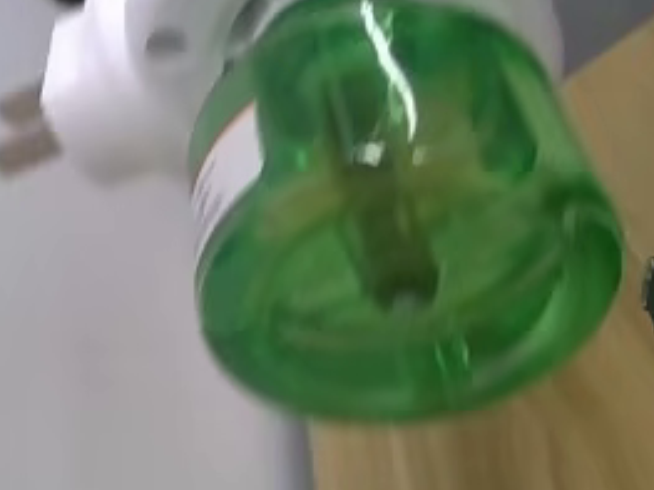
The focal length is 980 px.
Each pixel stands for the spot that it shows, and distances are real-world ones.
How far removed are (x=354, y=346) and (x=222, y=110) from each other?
0.102 feet

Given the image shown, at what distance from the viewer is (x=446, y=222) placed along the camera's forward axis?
105mm

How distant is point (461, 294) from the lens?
11.0 cm

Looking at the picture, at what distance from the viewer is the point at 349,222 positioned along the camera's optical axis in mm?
103

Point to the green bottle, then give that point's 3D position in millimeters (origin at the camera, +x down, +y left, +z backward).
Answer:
(409,235), at (-1, -8, -105)

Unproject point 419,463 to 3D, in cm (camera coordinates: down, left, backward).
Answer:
(10.3, -4.2, -47.6)

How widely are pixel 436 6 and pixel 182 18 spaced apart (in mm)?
33

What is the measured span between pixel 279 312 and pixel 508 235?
26mm

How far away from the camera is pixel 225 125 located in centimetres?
11.1

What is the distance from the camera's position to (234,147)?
10.8 centimetres

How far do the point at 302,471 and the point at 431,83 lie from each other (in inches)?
17.52

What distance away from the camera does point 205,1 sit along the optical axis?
0.122m

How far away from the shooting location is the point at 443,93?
0.346 ft

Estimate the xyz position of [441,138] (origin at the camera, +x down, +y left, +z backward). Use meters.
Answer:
(-0.011, -0.011, -0.103)

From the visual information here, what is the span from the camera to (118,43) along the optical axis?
134 millimetres
